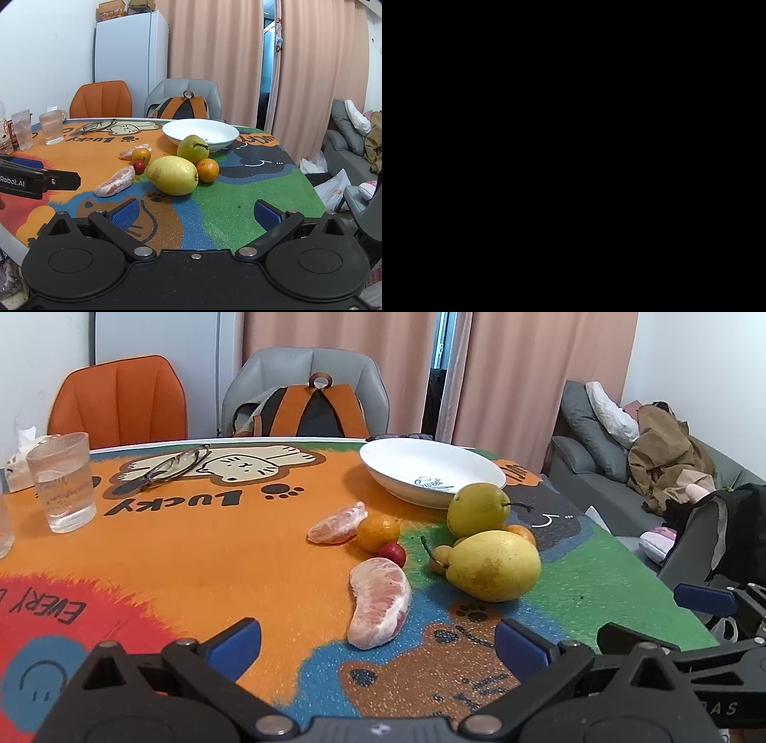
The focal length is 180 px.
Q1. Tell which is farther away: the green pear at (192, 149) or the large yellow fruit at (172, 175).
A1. green pear

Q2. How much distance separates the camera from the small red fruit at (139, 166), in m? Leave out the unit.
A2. 0.322

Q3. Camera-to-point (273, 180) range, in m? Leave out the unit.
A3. 0.333

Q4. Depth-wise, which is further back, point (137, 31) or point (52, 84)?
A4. point (137, 31)

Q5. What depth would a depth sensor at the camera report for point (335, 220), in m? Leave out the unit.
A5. 0.066

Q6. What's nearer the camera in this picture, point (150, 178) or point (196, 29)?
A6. point (150, 178)

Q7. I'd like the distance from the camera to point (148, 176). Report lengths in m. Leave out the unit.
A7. 0.273

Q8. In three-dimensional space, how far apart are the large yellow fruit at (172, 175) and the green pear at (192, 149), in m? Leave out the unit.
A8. 0.077

